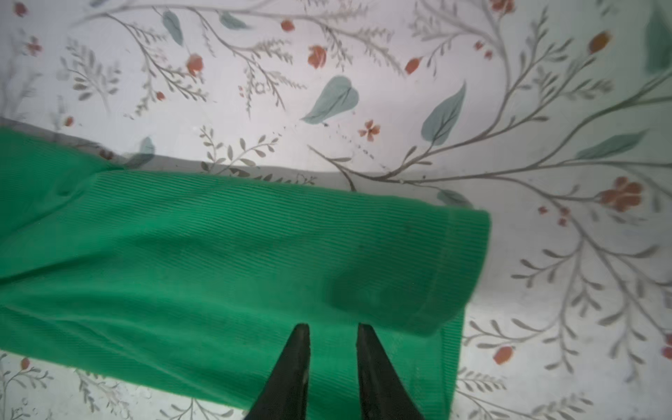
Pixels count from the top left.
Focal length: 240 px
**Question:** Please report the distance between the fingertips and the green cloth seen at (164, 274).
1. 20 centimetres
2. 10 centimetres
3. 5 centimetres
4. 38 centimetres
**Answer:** 2

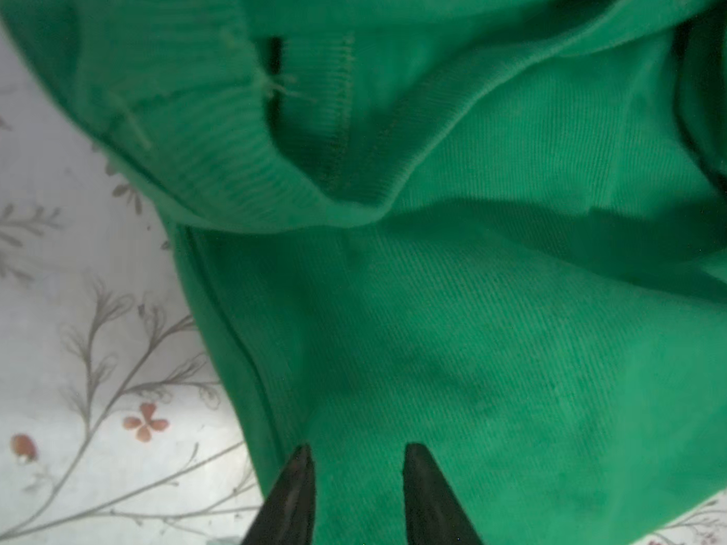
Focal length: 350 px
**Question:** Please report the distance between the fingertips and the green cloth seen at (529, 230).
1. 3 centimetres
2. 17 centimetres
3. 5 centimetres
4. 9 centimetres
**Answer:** 4

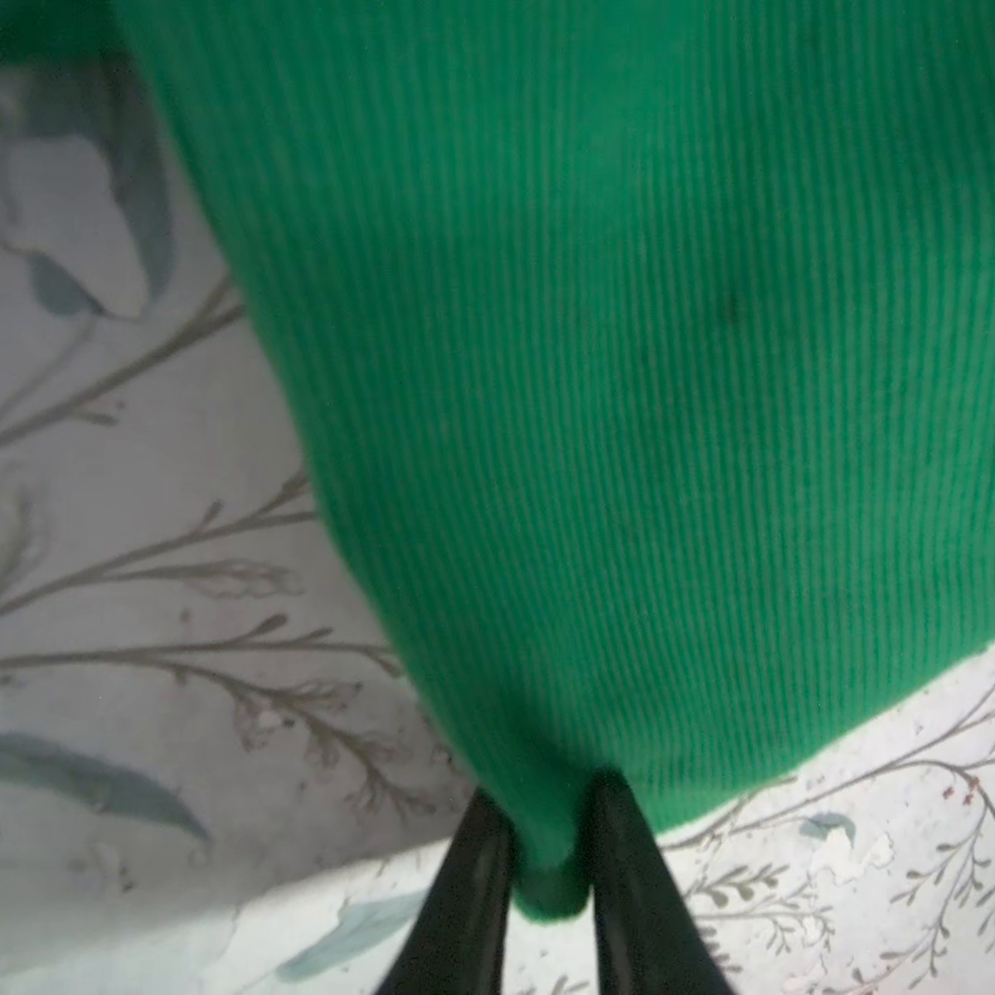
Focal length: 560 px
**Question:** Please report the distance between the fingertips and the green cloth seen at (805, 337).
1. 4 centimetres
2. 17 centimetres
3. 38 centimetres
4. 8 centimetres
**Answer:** 4

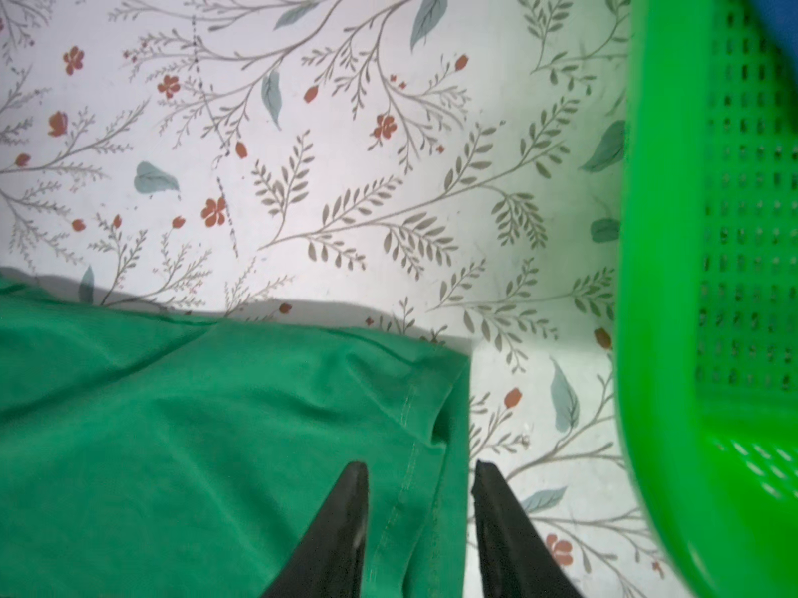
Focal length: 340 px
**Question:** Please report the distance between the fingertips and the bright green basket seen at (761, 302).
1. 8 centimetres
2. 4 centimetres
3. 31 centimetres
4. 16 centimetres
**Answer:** 4

